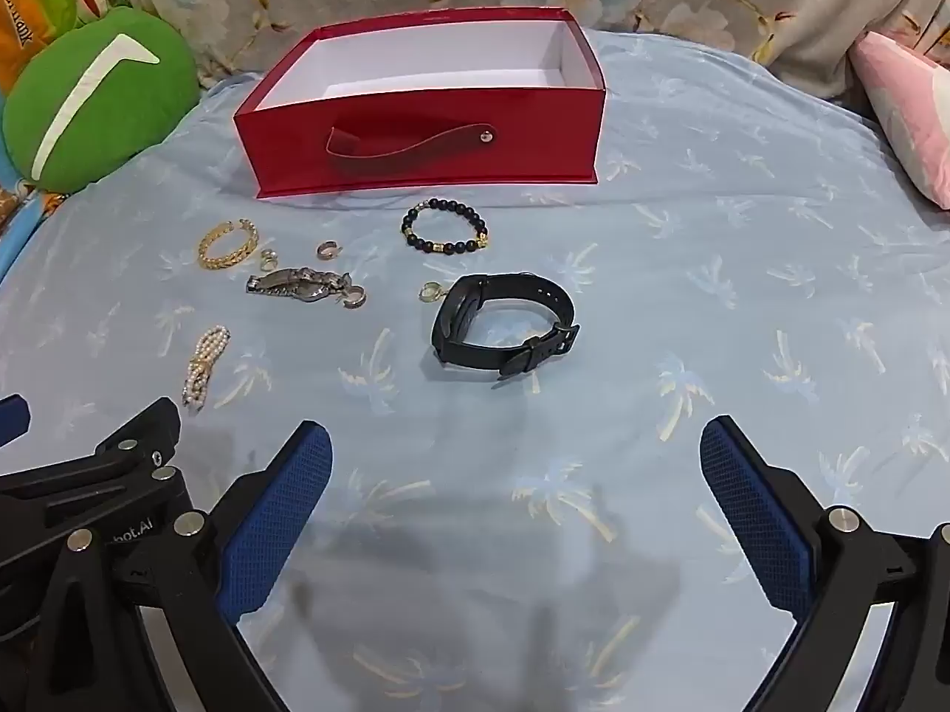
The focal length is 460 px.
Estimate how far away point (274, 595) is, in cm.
16.4
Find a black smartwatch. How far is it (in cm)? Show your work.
Location: (471, 294)
Edges: (433, 326), (578, 326)
Size in pixels = 578 - 433 = 145 px
Actual size ≈ 8.3 cm
Depth = focal length · actual size / size in pixels = 460 · 8.3 / 145 = 26.3 cm
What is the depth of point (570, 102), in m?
0.34
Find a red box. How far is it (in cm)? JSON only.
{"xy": [487, 94], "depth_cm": 33.0}
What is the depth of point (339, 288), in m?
0.30
